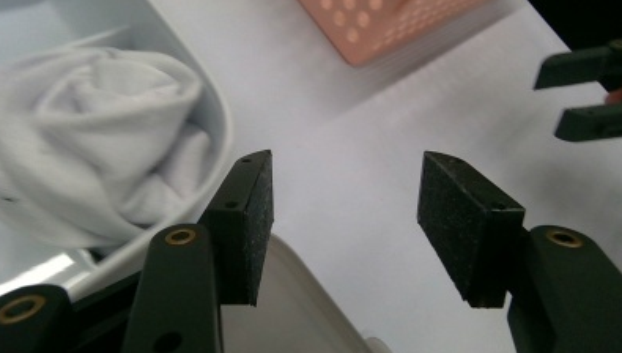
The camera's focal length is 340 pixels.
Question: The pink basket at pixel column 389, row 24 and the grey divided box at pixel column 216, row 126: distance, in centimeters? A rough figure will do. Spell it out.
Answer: fifteen centimetres

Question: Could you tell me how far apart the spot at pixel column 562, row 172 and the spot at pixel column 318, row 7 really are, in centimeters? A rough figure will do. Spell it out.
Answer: twenty-seven centimetres

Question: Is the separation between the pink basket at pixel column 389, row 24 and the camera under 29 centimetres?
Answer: yes

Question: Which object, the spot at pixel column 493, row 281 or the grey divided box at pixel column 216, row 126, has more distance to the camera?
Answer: the grey divided box at pixel column 216, row 126

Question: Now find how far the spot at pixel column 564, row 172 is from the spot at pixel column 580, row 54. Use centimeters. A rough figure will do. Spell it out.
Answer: fourteen centimetres

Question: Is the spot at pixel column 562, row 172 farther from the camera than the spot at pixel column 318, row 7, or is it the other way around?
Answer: the spot at pixel column 562, row 172

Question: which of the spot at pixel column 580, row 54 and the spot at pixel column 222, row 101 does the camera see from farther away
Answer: the spot at pixel column 580, row 54

